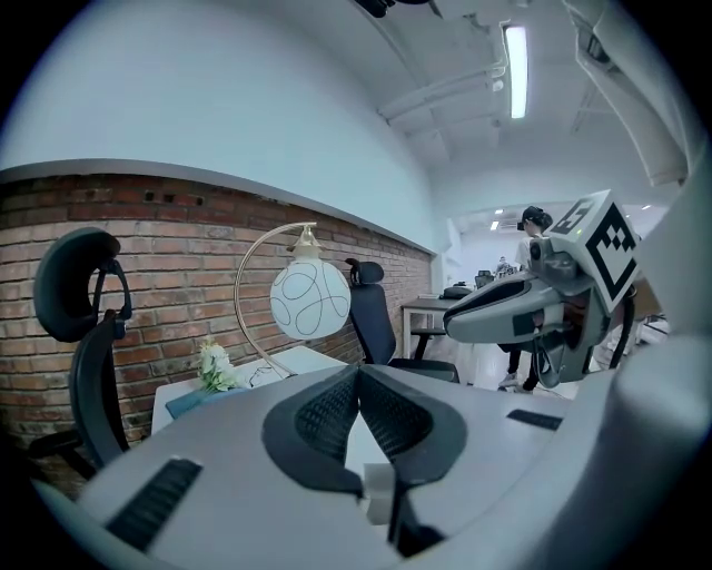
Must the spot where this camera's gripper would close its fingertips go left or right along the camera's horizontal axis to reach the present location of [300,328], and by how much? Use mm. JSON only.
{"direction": "left", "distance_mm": 89}

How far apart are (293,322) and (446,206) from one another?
331.7 cm

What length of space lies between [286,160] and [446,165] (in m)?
3.27

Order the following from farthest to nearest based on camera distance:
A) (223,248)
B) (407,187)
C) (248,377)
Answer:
1. (407,187)
2. (223,248)
3. (248,377)

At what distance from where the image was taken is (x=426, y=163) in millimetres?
2619

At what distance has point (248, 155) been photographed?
46.2 centimetres

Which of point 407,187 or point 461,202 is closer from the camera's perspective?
point 407,187

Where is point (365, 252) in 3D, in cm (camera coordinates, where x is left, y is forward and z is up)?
(-5.1, 126.7, 24.8)

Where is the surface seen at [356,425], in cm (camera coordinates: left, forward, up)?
(0.5, 29.2, -29.9)

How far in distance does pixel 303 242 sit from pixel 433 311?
1.56 metres

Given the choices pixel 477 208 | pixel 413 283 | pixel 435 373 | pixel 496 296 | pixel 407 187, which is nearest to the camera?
pixel 496 296

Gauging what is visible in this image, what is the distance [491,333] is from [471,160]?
3709mm

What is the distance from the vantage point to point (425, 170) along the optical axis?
8.486ft

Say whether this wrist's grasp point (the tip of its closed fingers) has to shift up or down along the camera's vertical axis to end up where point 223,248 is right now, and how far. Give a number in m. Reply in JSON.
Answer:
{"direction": "up", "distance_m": 0.190}

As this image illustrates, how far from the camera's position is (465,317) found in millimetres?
131

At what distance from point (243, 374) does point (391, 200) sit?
1530 mm

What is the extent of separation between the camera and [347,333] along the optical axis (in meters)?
1.08

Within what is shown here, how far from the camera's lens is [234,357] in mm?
541

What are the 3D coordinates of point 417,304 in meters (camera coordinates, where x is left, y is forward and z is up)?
(-0.637, 1.745, -0.217)

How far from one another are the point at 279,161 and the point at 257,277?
498 millimetres

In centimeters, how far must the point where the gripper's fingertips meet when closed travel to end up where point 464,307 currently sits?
11.9

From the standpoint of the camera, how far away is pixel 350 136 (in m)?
0.94

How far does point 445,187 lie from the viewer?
263.8 centimetres

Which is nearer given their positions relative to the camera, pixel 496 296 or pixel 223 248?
pixel 496 296

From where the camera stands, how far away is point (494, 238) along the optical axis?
3.76 metres

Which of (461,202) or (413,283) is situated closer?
(413,283)

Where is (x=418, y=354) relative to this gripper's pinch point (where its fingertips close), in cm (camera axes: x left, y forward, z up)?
(-44.0, 104.6, -47.1)
